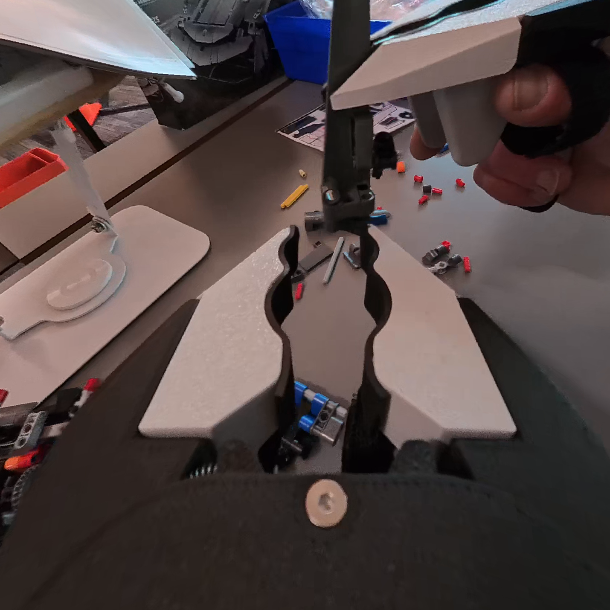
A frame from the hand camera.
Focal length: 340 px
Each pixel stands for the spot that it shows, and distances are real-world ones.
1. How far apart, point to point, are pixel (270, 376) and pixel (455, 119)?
123 millimeters
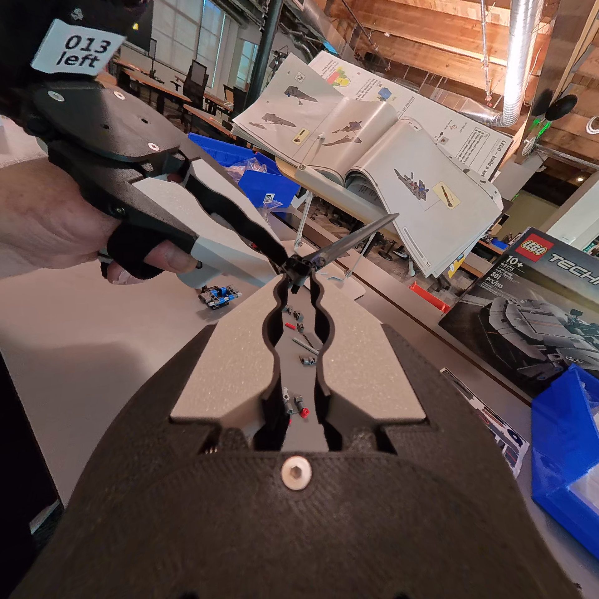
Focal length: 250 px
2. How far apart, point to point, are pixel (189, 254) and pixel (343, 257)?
600 millimeters
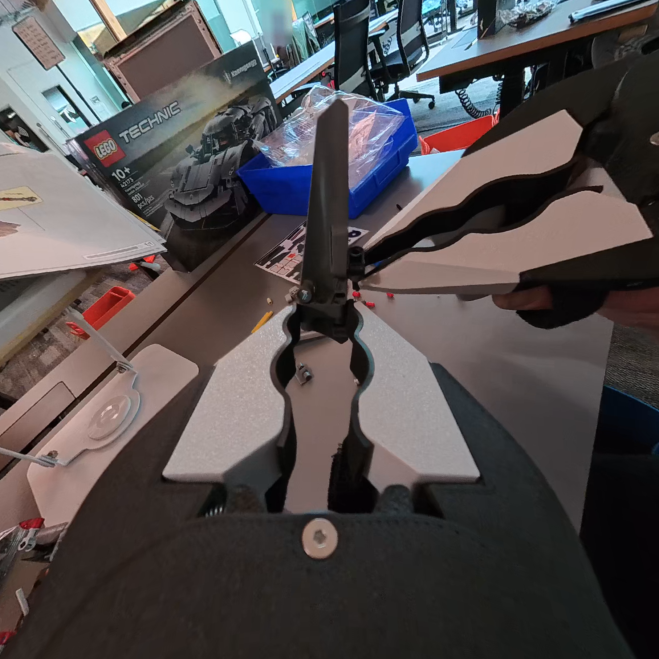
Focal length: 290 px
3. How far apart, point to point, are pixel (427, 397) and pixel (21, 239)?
400 millimeters
